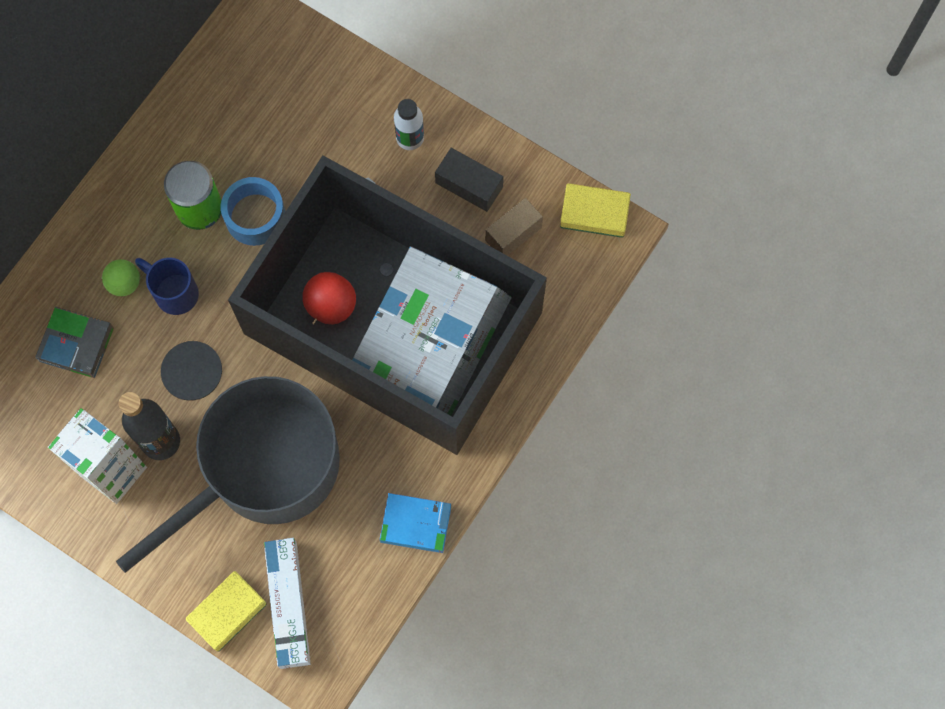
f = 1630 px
Q1. What is the true 3D distance from the surface at (x=180, y=521) to the mug at (x=170, y=284) in meters? A rough figure will do. Tell me briefly.
A1. Around 0.4 m.

Q2. please estimate depth for the mug at (x=170, y=284)
Measure in meters. A rough figure will do. Tell me briefly.
A2. Maybe 2.5 m.

Q3. Depth estimate for the box at (x=75, y=342), please. Measure in meters. A rough figure will do. Tell me briefly.
A3. Roughly 2.5 m from the viewpoint.

Q4. From this vantage point, how far off is the coaster at (x=191, y=370) in meters? A rough figure will do. Tell me briefly.
A4. Looks like 2.5 m.

Q5. Does the surface at (x=902, y=703) appear deeper in the image than the surface at (x=72, y=549)? Write 1 for yes and 0 for no.
A5. 1

